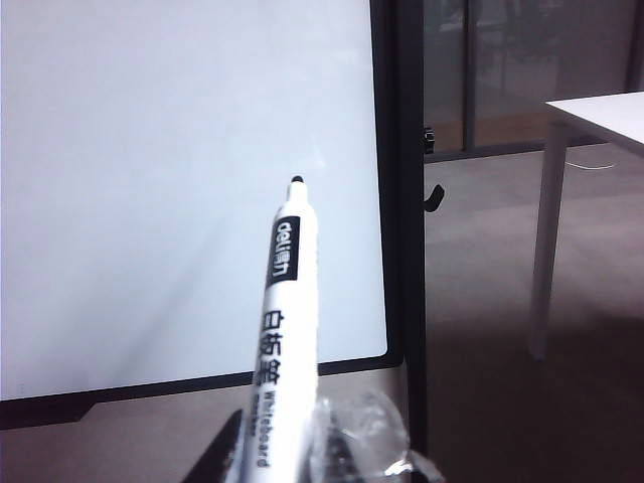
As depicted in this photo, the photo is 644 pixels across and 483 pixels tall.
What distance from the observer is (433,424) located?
48.01 inches

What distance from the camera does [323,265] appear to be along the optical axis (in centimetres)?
43.8

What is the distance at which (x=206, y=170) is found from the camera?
387 mm

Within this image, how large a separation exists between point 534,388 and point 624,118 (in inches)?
29.73

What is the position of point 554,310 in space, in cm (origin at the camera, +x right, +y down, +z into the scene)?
(78.2, 24.2, 158.4)

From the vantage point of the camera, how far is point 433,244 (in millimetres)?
2096

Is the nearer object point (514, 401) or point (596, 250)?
point (514, 401)

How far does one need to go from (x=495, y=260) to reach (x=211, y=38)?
1.777 meters

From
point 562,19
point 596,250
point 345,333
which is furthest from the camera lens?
point 562,19

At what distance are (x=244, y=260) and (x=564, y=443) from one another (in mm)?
1077

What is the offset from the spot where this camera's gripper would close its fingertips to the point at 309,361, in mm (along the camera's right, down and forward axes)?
(5, -9, 10)

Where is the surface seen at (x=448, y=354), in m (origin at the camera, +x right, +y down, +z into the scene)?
(0.378, 0.360, 1.439)

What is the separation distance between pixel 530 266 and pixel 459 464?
39.10 inches

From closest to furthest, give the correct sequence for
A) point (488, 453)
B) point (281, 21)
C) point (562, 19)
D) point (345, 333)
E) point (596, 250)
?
point (281, 21)
point (345, 333)
point (488, 453)
point (596, 250)
point (562, 19)

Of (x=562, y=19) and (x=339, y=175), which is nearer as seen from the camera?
(x=339, y=175)

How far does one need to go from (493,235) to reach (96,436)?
76.85 inches

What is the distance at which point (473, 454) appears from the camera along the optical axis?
3.721 ft

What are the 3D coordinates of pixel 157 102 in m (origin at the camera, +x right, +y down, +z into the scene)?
(-0.133, -0.108, 0.359)

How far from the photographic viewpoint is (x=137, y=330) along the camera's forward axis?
0.447m

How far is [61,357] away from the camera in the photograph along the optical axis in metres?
0.452

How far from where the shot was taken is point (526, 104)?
9.710 ft

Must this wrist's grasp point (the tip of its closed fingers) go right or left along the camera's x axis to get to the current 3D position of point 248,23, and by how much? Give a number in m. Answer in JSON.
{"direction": "left", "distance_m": 0.051}

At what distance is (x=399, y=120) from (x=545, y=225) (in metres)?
1.003

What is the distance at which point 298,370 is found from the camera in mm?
101

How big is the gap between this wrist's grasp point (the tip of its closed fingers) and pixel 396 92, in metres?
0.307

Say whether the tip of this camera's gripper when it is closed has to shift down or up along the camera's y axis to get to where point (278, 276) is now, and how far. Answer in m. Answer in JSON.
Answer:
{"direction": "up", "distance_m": 0.027}
